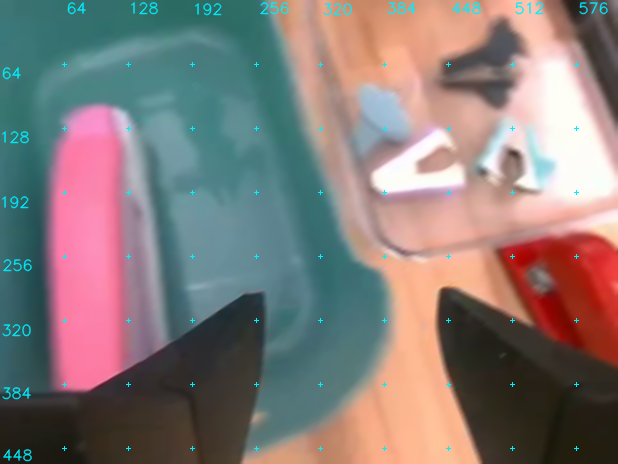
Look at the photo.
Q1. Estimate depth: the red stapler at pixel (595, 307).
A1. Approximately 21.7 centimetres.

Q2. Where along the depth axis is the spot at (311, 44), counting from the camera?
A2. Somewhere near 30.5 centimetres.

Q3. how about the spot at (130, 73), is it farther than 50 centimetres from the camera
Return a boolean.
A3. False

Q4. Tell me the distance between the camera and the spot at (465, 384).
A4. The depth is 8.9 centimetres.

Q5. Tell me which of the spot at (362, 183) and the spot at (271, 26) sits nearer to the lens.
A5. The spot at (271, 26), I think.

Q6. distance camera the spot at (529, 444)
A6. Looks like 6.8 centimetres.

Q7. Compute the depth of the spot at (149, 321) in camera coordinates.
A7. The depth is 22.6 centimetres.

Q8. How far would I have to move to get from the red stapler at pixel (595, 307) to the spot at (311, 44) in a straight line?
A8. I get 24.9 centimetres.

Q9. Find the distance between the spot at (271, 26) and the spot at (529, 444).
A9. I'd say 21.6 centimetres.

